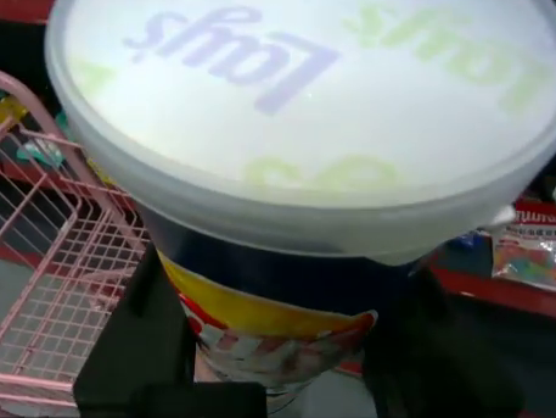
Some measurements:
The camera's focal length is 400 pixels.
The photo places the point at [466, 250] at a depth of 76.5 centimetres.
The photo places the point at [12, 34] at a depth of 96.1 centimetres.
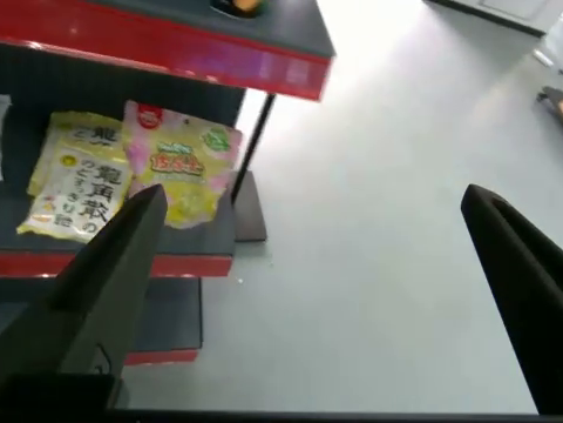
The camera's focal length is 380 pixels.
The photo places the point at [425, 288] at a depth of 140.7 centimetres.
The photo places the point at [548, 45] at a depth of 329.5 centimetres.
